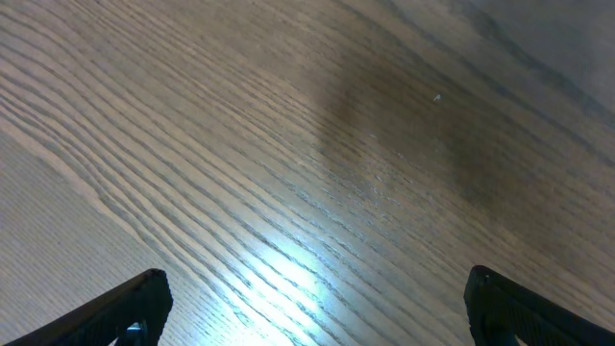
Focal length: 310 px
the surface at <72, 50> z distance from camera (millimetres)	217
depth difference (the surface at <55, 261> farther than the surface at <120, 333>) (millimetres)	154
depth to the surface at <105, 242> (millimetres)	218
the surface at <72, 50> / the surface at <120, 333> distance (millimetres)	227
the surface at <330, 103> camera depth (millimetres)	188
